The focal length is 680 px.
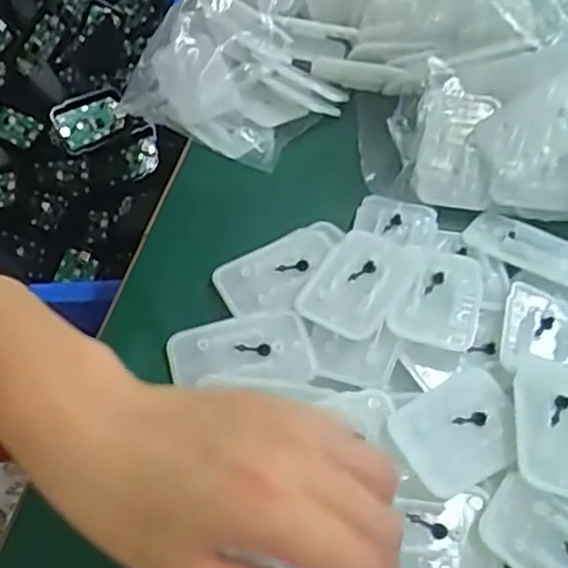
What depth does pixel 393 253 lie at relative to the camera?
375 mm

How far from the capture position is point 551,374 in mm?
337

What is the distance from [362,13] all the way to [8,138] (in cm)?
32.0

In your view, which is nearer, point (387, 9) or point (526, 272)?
point (526, 272)

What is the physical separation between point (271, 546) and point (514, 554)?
0.434 ft

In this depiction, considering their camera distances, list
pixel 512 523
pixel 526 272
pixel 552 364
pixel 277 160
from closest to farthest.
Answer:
1. pixel 512 523
2. pixel 552 364
3. pixel 526 272
4. pixel 277 160

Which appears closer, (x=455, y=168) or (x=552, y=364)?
(x=552, y=364)

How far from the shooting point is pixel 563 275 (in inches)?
15.57

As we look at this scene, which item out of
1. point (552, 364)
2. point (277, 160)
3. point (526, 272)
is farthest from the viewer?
point (277, 160)

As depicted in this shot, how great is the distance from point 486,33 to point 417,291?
7.52 inches

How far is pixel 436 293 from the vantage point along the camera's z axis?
1.199ft

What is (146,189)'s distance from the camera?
619 mm

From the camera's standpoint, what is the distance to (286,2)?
482 mm

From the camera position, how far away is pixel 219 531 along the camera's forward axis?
0.194 m

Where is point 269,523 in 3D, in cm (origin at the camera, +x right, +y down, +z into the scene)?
(-0.4, 6.9, 19.2)

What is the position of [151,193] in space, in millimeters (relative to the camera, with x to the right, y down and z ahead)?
(-121, -80, 622)

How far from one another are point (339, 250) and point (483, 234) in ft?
0.303

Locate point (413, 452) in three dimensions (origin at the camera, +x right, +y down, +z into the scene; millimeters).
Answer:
(55, 74, 299)

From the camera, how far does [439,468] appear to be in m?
0.299

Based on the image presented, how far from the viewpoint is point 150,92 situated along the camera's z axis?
1.522 ft

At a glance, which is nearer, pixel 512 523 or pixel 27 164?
pixel 512 523

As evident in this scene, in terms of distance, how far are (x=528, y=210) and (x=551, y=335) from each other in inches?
3.69

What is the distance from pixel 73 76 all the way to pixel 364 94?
0.292m
